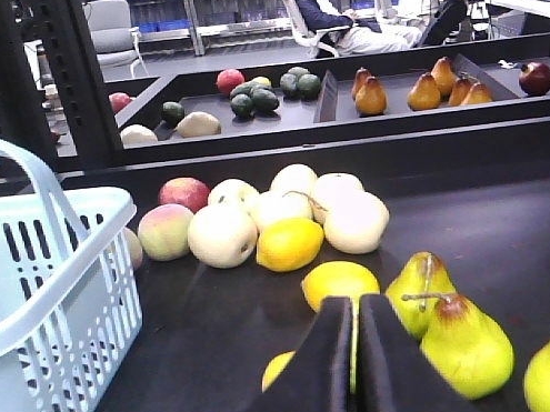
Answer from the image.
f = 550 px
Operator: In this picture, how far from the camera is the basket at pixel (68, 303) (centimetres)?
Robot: Approx. 44.3 cm.
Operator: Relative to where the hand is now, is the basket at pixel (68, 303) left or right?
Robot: Left.
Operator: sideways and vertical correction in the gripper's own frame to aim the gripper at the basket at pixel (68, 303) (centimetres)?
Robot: Left: 22.3 cm; down: 16.6 cm.
